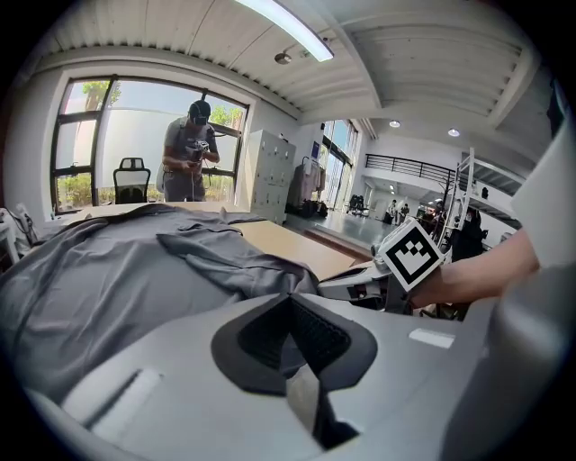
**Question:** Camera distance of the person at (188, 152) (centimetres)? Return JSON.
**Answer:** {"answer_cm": 97.0}

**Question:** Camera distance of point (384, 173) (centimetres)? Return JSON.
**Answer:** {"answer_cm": 574.4}

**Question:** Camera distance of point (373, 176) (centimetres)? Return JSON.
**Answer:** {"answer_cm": 620.3}

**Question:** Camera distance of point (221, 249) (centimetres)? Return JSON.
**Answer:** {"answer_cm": 32.7}

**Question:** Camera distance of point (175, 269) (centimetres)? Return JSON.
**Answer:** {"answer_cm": 21.5}

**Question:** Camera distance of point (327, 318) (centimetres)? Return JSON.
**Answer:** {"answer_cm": 6.6}

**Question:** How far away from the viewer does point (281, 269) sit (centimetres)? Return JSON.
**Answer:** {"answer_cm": 27.8}

